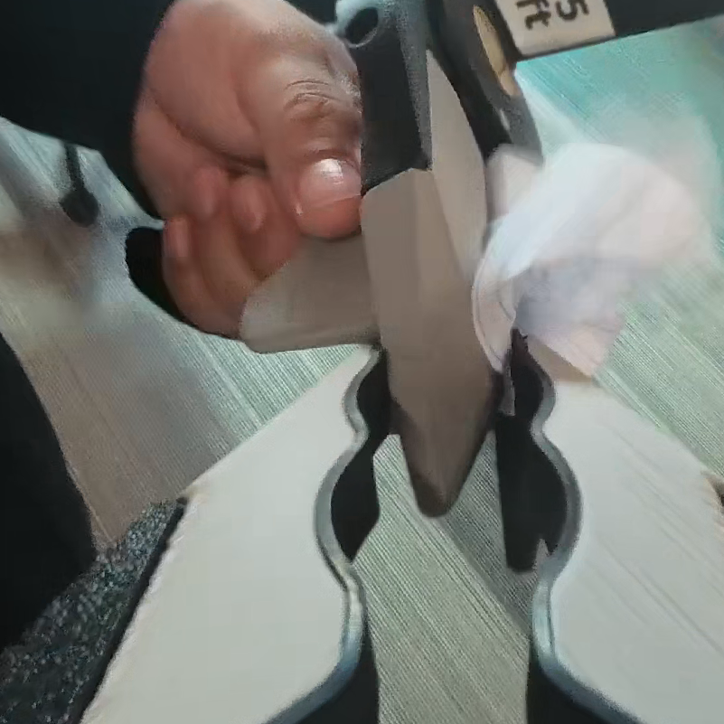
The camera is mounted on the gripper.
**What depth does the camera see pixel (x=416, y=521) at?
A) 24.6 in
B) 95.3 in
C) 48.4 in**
C)

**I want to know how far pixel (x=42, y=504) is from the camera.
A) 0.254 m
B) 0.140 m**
A)

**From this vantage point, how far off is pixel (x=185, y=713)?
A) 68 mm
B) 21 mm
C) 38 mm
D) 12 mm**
A)

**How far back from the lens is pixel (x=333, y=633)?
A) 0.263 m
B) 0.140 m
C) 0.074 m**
C)

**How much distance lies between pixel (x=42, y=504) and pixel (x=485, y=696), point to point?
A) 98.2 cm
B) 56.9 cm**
A)

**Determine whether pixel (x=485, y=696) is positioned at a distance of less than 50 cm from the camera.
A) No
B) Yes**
A)

